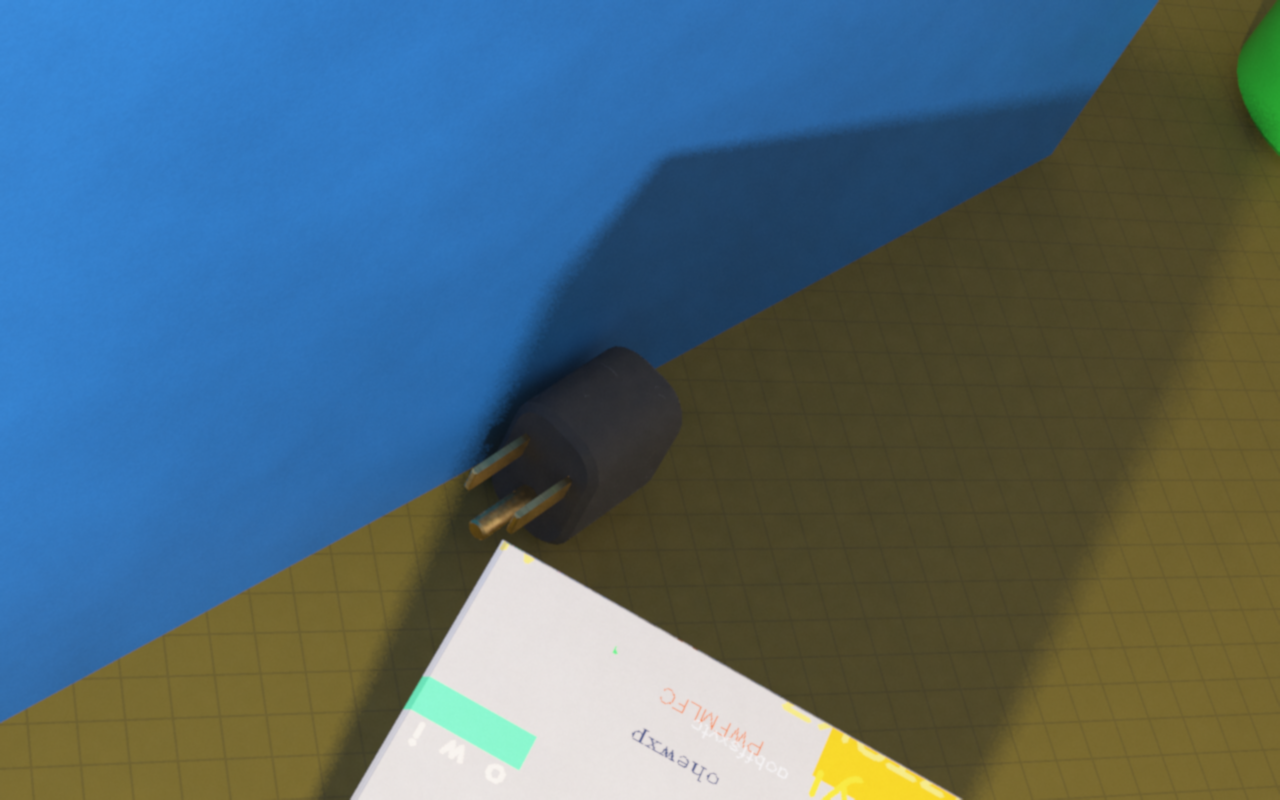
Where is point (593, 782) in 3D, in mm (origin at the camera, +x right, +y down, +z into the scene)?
(-6, 48, 305)

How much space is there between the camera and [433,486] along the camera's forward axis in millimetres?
514

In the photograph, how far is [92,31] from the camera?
0.30m

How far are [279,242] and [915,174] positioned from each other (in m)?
0.24

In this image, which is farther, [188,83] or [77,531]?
[77,531]

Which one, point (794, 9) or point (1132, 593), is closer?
point (794, 9)

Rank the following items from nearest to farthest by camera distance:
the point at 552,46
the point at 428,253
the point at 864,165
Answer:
1. the point at 552,46
2. the point at 428,253
3. the point at 864,165

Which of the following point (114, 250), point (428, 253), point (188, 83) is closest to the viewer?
point (188, 83)

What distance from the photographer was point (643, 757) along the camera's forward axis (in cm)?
30.9

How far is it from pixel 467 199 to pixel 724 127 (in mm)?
74

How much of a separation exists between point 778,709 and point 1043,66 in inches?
11.56

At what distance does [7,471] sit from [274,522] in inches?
3.89

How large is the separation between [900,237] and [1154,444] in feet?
0.27

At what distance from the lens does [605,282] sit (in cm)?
48.8

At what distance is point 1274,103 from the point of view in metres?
0.67

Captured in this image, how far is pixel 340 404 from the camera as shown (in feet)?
1.46

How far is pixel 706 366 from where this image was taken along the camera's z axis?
0.56 metres

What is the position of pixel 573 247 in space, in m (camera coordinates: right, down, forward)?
(-0.013, -0.029, 0.461)

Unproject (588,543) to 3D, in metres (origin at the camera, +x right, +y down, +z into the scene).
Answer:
(-0.011, 0.031, 0.520)

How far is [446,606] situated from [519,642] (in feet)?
0.62

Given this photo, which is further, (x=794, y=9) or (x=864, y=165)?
(x=864, y=165)

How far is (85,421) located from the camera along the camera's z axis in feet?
1.24

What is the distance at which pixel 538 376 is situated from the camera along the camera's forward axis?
0.51m
